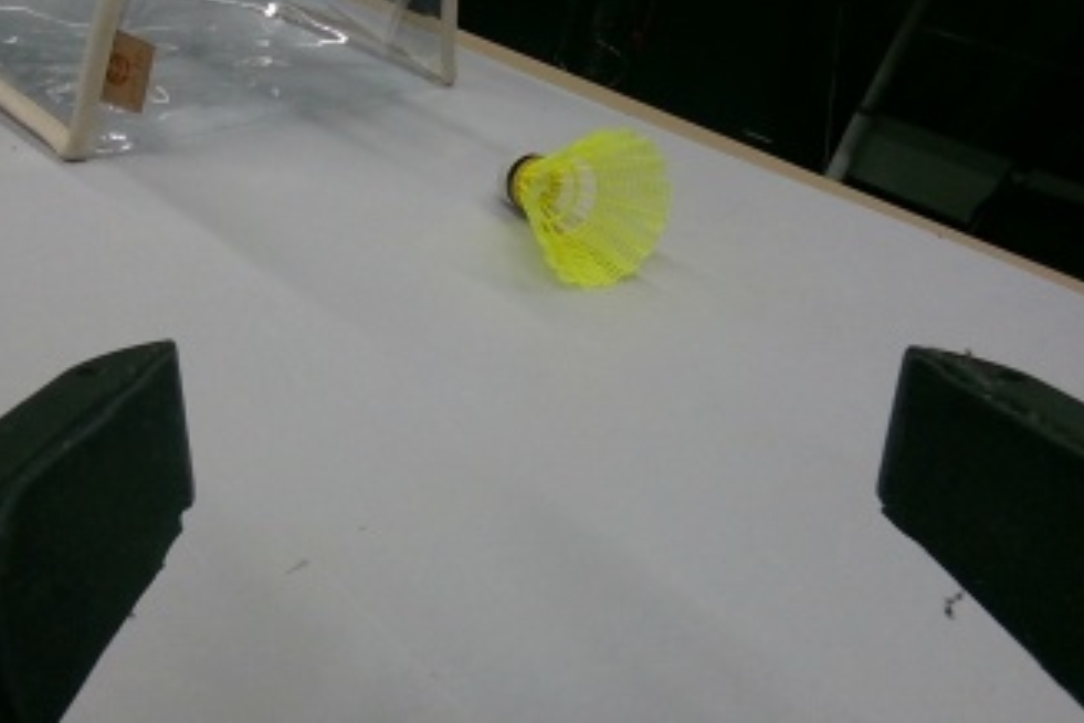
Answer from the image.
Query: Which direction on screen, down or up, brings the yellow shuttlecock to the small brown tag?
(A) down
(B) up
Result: B
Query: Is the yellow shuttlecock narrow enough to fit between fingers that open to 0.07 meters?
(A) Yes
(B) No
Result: A
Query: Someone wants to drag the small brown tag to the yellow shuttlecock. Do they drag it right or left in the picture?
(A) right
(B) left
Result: A
